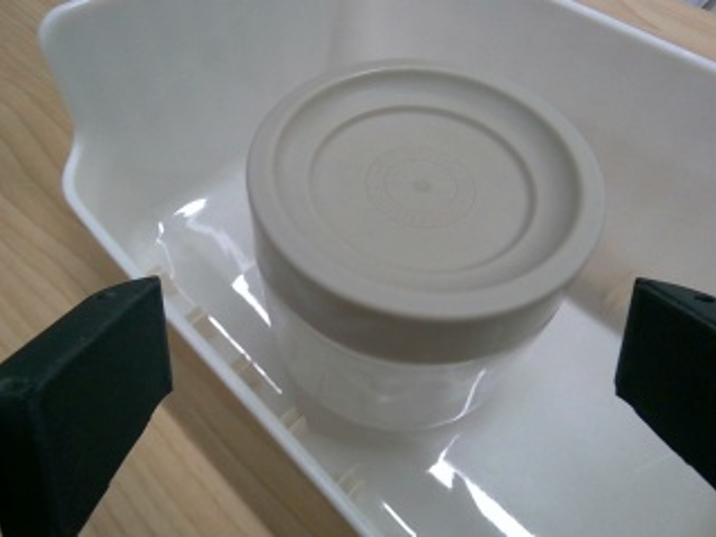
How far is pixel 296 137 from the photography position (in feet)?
0.381

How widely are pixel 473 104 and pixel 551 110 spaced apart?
19mm

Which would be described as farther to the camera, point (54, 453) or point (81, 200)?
point (81, 200)

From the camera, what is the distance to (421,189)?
114 millimetres

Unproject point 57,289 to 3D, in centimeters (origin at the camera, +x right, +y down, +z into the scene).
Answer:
(-12.1, 0.9, 19.2)

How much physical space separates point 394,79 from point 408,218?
0.149 feet

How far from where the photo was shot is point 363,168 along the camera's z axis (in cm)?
11.7

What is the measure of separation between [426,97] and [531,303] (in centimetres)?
6.6

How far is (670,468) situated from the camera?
6.28 inches

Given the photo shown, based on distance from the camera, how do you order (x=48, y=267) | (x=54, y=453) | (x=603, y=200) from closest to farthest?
1. (x=54, y=453)
2. (x=603, y=200)
3. (x=48, y=267)

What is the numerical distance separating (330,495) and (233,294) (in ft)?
0.338

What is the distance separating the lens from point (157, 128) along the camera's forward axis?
18.3 centimetres

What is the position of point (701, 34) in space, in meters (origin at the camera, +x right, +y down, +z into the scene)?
(0.225, -0.154, 0.321)

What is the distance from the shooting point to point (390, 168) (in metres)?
0.117

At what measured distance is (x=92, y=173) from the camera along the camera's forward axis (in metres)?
0.167

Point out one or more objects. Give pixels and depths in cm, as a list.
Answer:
- jar (424, 236): 10.6 cm

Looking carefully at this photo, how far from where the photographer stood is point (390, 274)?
97 millimetres

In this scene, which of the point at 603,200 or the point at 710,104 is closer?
the point at 603,200
